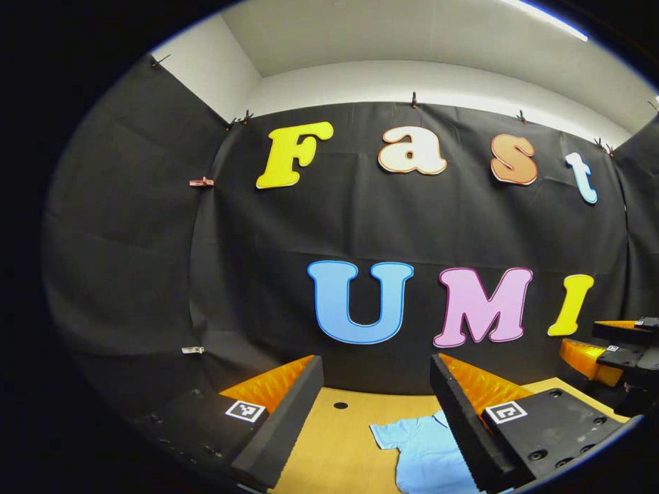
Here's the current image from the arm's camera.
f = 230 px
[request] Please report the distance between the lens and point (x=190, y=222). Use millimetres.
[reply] 767
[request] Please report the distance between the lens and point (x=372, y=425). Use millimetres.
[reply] 518
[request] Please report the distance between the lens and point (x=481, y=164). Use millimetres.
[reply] 638
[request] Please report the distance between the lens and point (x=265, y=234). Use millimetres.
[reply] 775
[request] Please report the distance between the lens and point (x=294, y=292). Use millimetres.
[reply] 741
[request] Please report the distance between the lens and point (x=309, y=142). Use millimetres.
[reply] 821
